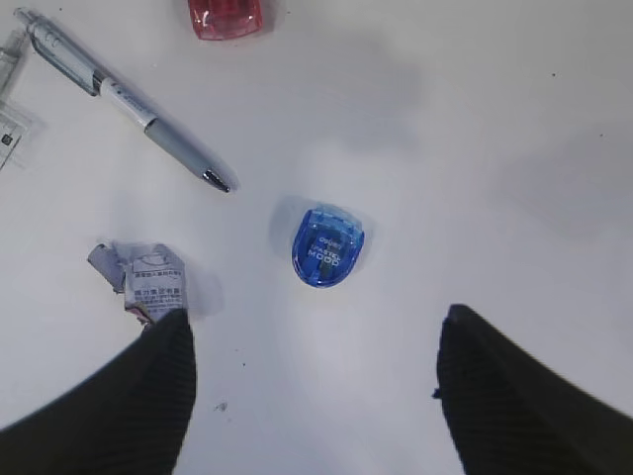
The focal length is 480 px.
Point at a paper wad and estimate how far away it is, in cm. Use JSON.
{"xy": [149, 282], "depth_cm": 26.4}
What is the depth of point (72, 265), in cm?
28.4
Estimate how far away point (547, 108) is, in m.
0.28
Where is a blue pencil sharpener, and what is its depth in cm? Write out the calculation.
Position in the image: (328, 248)
Edge pixels: (309, 285), (342, 210)
Apparent size = sqrt((342 - 309)^2 + (285 - 210)^2) = 82 px
Physical size ≈ 4.8 cm
Distance from the camera = focal length * physical size / apparent size = 480 * 4.8 / 82 = 28.1 cm
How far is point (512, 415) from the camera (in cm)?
8.1
